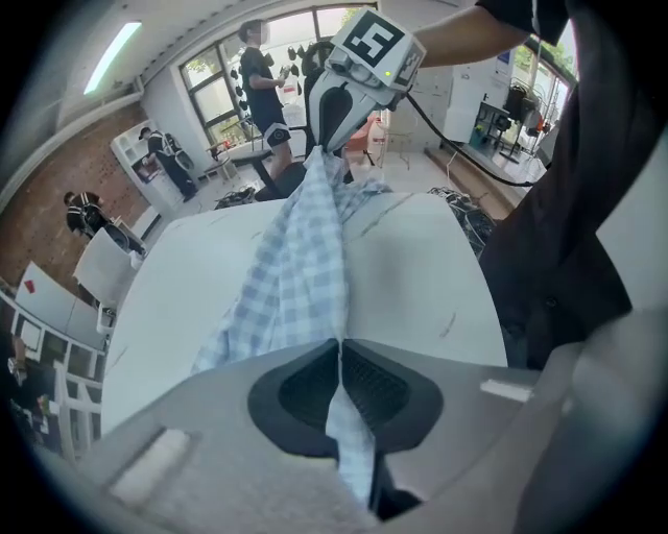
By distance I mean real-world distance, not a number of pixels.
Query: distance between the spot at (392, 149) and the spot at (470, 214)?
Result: approximately 177.5 cm
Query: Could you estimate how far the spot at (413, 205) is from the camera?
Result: approximately 24.0 cm
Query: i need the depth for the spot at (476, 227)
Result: approximately 101.5 cm
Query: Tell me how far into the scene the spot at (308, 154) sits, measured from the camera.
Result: approximately 62.7 cm
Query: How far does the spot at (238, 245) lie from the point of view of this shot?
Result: approximately 23.1 cm
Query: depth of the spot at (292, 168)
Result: approximately 106.0 cm
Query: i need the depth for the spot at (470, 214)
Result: approximately 105.6 cm
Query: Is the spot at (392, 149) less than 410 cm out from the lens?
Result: yes
